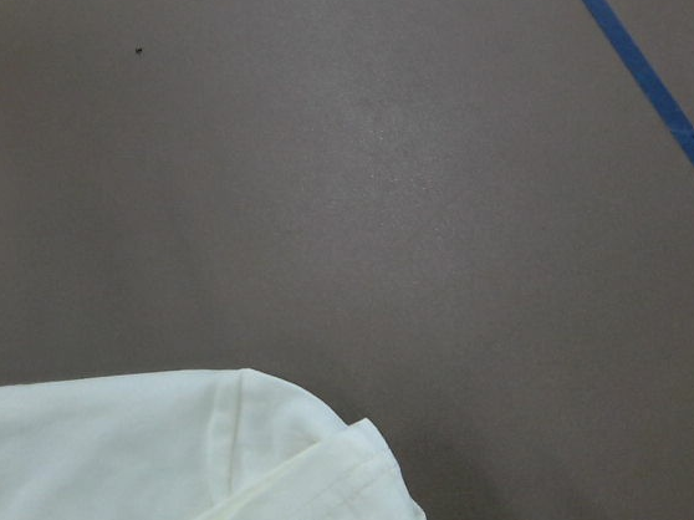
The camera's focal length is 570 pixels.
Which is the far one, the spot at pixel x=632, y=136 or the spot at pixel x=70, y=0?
The spot at pixel x=70, y=0

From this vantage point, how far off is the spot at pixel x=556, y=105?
260 millimeters

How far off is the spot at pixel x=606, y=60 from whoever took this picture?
266 millimeters

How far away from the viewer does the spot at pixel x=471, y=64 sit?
270 millimeters

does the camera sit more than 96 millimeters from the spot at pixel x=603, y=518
Yes

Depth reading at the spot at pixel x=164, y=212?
254 millimeters

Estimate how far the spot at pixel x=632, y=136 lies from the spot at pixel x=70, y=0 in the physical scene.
287 millimeters

